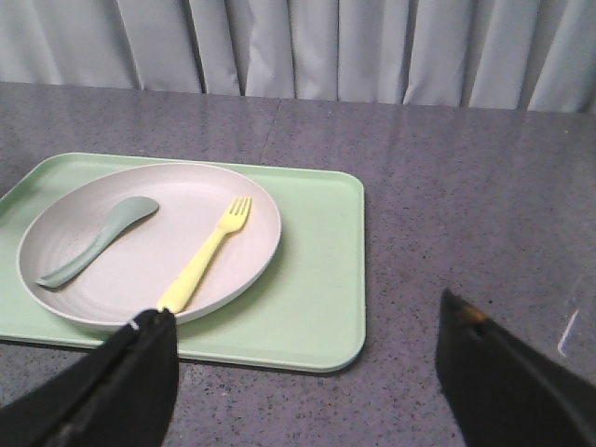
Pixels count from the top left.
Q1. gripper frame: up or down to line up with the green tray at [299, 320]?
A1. down

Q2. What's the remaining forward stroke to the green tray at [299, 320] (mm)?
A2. 218 mm

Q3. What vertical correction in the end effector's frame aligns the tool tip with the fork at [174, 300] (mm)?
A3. 126 mm down

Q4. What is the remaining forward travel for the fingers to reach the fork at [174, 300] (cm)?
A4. 22 cm

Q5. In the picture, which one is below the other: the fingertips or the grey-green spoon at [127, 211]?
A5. the fingertips

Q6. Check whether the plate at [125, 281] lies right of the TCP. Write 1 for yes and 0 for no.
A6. 0

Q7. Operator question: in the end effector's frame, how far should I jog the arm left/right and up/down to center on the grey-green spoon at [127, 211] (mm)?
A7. 172 mm left, 89 mm down

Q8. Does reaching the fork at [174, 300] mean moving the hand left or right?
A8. left

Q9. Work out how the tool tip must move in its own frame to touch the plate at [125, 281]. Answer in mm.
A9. 152 mm left, 125 mm down, 254 mm forward

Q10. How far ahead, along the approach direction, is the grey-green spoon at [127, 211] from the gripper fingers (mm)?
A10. 330 mm

